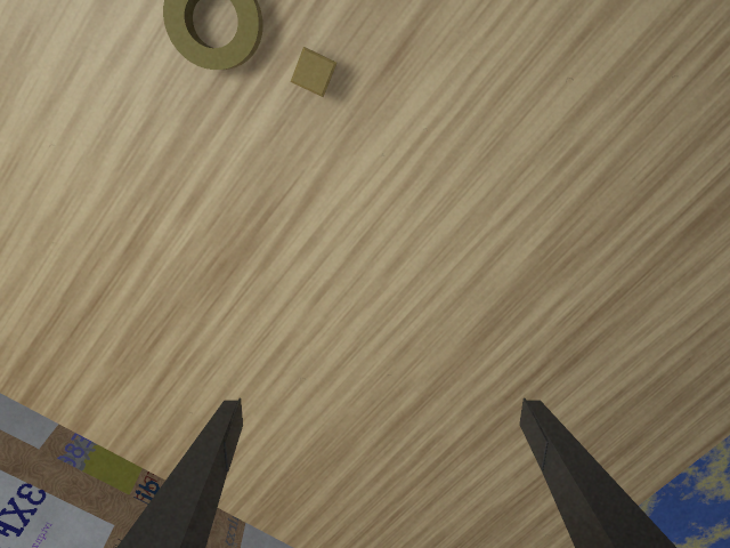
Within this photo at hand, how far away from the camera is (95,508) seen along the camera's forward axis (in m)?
0.578

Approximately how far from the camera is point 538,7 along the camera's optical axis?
33.2 cm

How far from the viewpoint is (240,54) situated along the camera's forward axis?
0.319 meters

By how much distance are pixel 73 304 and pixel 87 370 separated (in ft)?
0.198

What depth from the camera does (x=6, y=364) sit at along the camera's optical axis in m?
0.417

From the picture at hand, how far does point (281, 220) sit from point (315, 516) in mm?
295

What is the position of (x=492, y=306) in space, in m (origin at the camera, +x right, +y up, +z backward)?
(0.103, -0.026, -0.414)

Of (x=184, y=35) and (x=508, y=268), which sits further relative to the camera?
(x=508, y=268)

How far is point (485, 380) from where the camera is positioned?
441 mm

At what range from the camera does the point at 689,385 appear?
0.452 meters

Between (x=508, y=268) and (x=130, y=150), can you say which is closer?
(x=130, y=150)

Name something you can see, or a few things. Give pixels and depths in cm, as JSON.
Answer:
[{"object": "block", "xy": [314, 72], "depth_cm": 32.1}]

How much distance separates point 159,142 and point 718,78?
0.388m

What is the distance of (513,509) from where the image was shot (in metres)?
0.500

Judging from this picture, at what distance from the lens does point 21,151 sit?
0.354 m

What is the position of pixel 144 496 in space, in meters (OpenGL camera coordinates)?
(-0.271, -0.273, -0.631)

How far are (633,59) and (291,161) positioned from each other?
243 mm

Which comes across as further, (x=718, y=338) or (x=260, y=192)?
(x=718, y=338)
